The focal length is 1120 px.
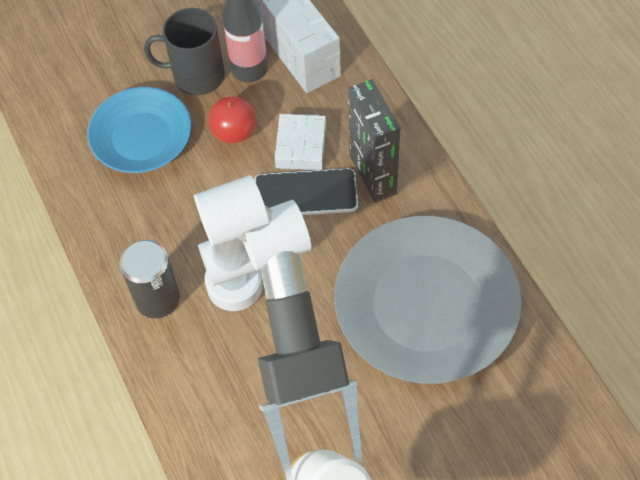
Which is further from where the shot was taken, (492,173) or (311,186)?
(492,173)

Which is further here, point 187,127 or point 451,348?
point 187,127

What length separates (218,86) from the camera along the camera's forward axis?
1.801 m

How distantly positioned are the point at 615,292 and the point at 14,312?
128.9 centimetres

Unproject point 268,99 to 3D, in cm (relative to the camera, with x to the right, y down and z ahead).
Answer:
(-8.2, -22.5, 178.7)

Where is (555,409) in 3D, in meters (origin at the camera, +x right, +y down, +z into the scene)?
(0.320, 0.230, 1.519)

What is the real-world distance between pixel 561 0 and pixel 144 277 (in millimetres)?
1658

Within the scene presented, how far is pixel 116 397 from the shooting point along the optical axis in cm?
230.5

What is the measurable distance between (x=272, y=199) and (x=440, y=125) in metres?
1.008

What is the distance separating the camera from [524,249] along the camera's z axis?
2442 mm

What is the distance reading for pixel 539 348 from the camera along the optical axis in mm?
1563

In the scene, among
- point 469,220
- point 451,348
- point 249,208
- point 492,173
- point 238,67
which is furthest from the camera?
point 492,173

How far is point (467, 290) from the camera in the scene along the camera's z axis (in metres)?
1.606

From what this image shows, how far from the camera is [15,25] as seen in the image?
1879 mm

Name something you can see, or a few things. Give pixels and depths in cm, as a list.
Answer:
- box (302, 41): 171.8 cm

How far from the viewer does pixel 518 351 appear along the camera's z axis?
1562 mm

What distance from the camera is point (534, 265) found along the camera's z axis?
2.422m

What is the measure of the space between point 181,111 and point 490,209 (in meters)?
0.959
